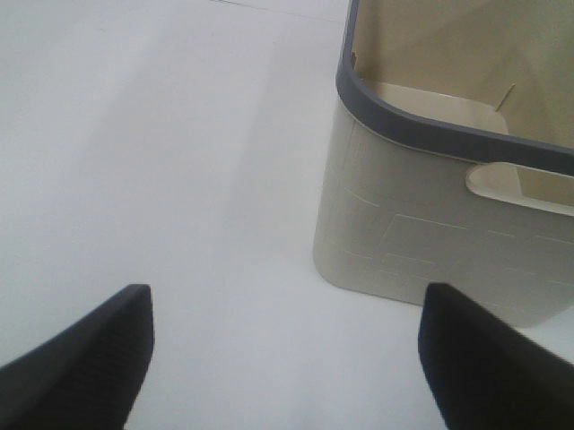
Looking down the gripper's axis, the fingertips are behind the beige bin located at x=404, y=243 by 184 mm.
For alignment with the beige bin located at x=404, y=243, the direction of travel is right.
